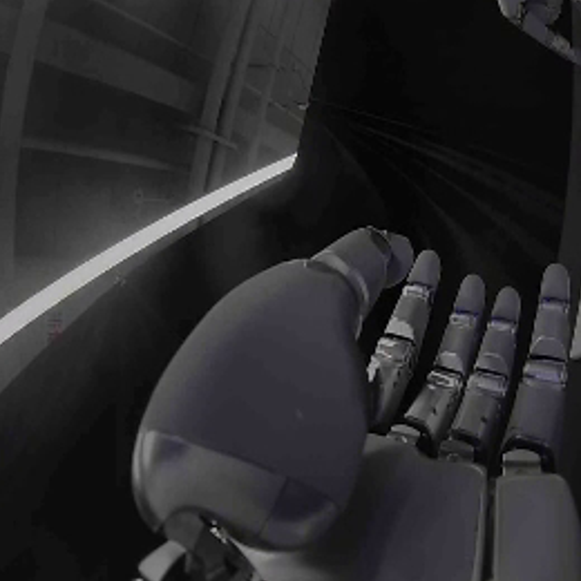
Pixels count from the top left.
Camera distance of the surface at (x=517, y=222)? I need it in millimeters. 872 millimeters
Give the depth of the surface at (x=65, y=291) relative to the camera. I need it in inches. 48 inches
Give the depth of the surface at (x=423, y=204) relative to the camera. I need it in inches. 42 inches
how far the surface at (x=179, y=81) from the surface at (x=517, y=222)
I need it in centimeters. 253 centimeters
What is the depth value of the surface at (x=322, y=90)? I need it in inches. 60 inches
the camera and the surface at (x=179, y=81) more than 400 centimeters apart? no
